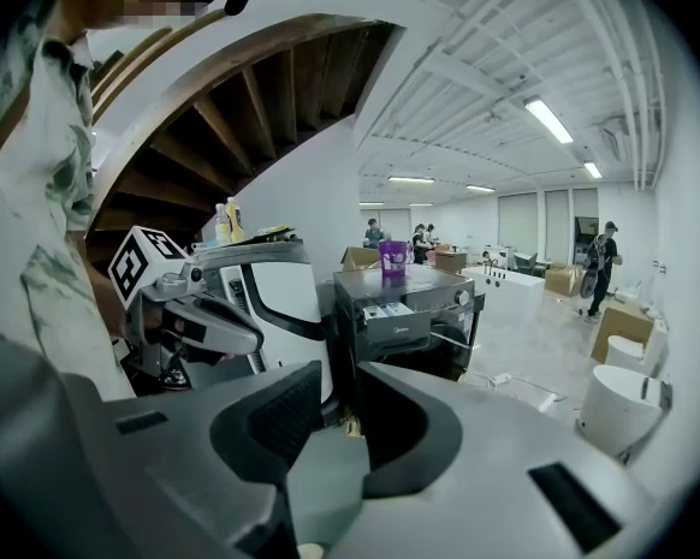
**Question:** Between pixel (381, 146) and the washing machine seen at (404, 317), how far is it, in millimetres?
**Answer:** 3519 mm

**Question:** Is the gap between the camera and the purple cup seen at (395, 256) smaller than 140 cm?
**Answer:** yes

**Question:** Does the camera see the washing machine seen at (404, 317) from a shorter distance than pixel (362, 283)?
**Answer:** yes

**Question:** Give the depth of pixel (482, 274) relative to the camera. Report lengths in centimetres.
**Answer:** 301.7 cm

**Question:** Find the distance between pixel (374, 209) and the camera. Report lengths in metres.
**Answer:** 5.875 m

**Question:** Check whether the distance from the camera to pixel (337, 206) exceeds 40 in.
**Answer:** yes

